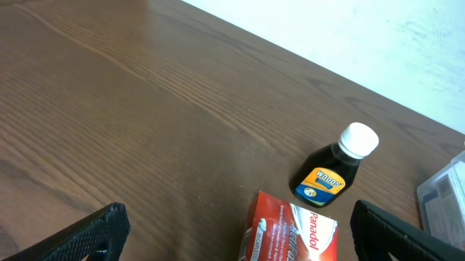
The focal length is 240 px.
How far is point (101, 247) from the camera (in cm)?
8.0
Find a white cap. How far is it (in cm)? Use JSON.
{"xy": [359, 141], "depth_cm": 21.4}
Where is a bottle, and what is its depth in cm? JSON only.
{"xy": [322, 180], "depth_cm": 25.0}
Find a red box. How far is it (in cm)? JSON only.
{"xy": [289, 234], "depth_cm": 21.3}
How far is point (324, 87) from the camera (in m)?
0.51
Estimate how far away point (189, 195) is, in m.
0.25
